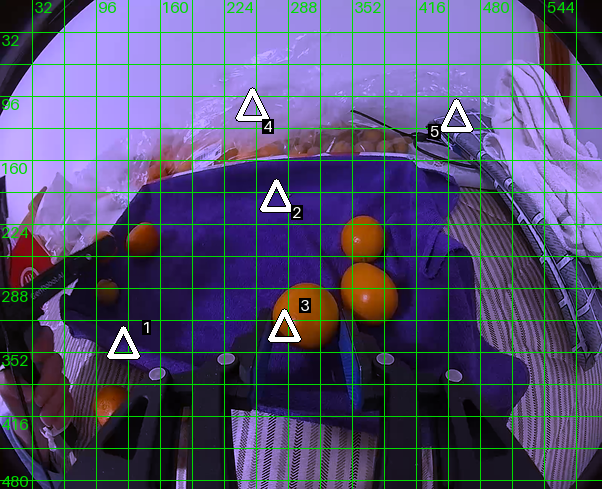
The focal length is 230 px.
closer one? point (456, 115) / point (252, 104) Point (456, 115), by the look of it.
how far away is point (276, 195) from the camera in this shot Its depth is about 23.2 cm.
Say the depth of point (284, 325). Roughly 10.4 cm from the viewpoint.
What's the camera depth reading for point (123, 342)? About 10.9 cm from the camera.
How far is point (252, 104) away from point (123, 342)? Around 32.3 cm, point to point.
